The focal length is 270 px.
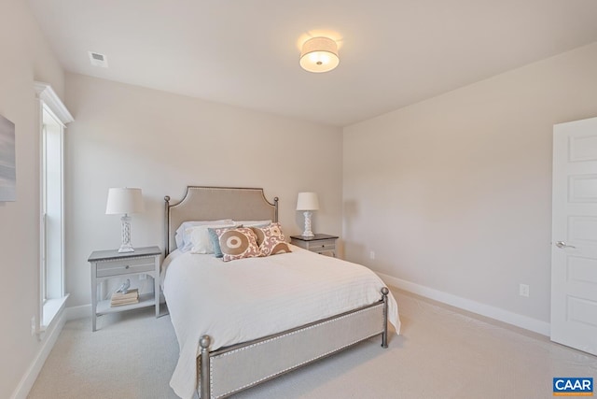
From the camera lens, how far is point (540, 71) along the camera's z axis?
2699mm

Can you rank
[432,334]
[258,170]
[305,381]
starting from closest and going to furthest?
1. [305,381]
2. [432,334]
3. [258,170]

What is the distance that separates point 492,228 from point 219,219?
3.35 m

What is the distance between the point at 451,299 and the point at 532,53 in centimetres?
280

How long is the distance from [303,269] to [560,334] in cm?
241

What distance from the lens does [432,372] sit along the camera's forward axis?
6.84 feet

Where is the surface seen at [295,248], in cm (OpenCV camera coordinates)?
(-4, 63, 351)

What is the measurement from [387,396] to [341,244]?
3306 mm

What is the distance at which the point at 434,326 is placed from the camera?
2.84 meters

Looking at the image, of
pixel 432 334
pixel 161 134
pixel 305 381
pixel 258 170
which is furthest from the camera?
pixel 258 170

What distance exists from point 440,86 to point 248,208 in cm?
296

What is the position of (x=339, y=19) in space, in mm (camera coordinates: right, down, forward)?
(309, -1369, 2057)

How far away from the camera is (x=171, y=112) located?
137 inches

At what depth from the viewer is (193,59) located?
8.72ft

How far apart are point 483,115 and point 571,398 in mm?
2659

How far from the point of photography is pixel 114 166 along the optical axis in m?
3.15

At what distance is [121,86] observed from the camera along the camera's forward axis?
319 cm

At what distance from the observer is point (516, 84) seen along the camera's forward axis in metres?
2.86

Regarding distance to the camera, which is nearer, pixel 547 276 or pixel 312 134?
pixel 547 276

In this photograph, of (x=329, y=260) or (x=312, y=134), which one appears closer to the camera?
(x=329, y=260)

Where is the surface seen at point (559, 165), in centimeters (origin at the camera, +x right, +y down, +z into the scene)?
(240, -31, 249)

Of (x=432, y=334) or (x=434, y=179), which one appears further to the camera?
(x=434, y=179)

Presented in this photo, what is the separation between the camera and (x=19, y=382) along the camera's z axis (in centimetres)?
173
